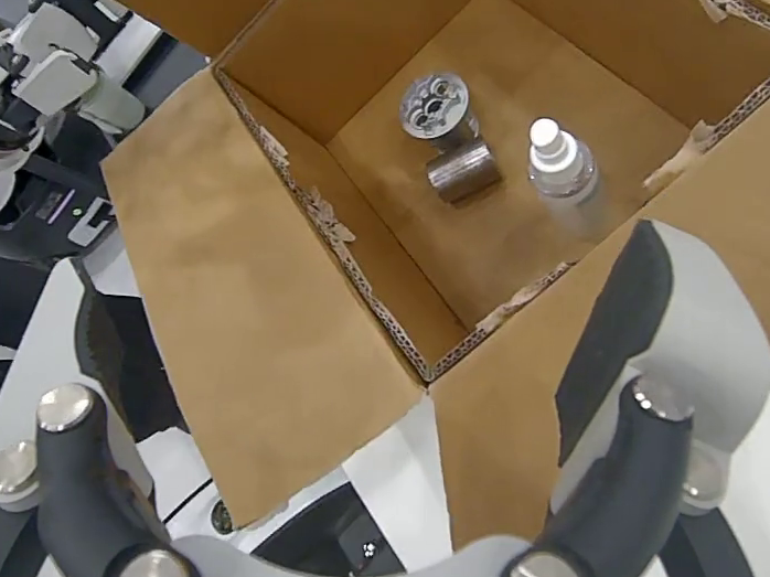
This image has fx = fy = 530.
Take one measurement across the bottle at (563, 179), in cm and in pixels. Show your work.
Actual size ≈ 4.0 cm
Edge pixels: (538, 190), (596, 167)
Size in the image = √((596 − 538)² + (190 − 167)²) = 62 px
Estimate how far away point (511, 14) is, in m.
0.475
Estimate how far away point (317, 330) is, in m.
0.290
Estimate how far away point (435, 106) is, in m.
0.419
